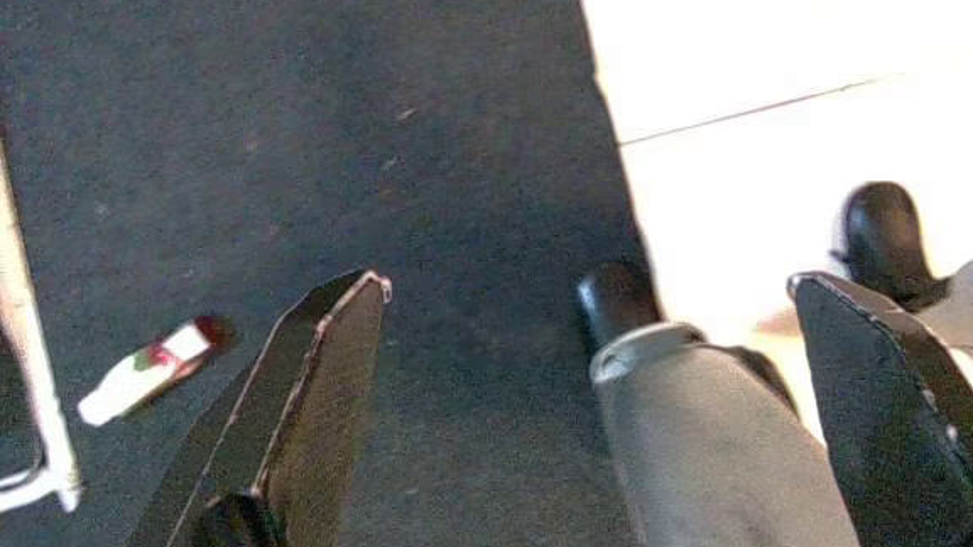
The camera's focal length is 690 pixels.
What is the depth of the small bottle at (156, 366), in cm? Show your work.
Real size ≈ 16.8 cm
Endpoints: (79, 413), (228, 324)
Size in the image = √((228 - 79)² + (413 - 324)²) = 174 px
Depth = focal length · real size / size in the image = 690 · 16.8 / 174 = 66.6 cm
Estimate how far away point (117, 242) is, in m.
0.71
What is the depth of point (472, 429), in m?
0.68
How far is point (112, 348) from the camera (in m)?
0.71
